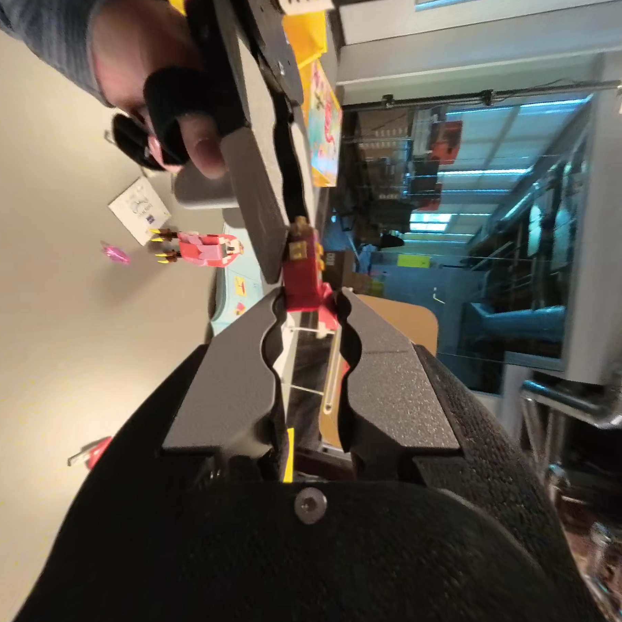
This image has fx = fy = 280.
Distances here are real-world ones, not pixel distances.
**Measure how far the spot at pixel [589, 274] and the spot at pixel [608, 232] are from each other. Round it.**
About 38 cm

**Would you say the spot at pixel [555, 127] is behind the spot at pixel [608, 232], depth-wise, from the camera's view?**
Yep

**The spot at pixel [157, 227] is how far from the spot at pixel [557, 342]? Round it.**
About 449 cm

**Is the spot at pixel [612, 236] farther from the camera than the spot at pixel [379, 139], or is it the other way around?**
The spot at pixel [379, 139]

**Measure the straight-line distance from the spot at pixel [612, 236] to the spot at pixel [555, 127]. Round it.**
About 252 cm

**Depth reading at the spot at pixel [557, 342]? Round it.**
About 339 cm

